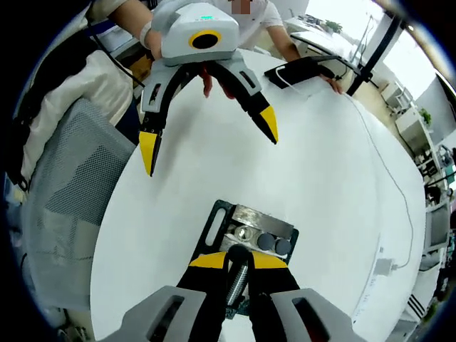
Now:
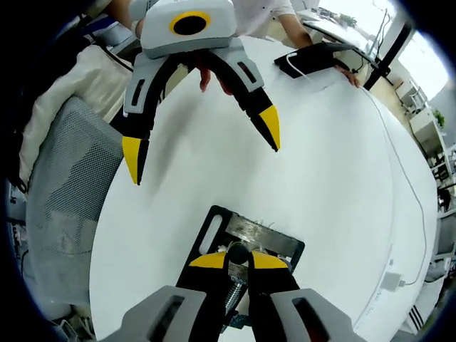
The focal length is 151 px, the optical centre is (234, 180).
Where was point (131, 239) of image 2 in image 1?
[136, 235]
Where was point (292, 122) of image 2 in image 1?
[282, 126]
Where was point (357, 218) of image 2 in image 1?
[344, 208]
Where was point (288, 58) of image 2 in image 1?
[277, 71]
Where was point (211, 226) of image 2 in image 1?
[216, 219]
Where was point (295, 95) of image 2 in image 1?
[284, 102]
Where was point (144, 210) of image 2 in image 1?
[150, 206]
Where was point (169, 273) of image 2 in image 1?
[175, 264]
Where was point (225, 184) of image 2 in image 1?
[227, 180]
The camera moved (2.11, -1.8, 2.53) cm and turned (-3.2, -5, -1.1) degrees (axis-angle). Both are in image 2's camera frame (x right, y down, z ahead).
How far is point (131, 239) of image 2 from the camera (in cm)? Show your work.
Match in image 1: (136, 235)
Lens distortion: too large to triangulate
Depth ≈ 17.9 cm
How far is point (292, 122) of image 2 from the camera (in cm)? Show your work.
Match in image 1: (282, 126)
Lens distortion: too large to triangulate
Depth ≈ 23.0 cm
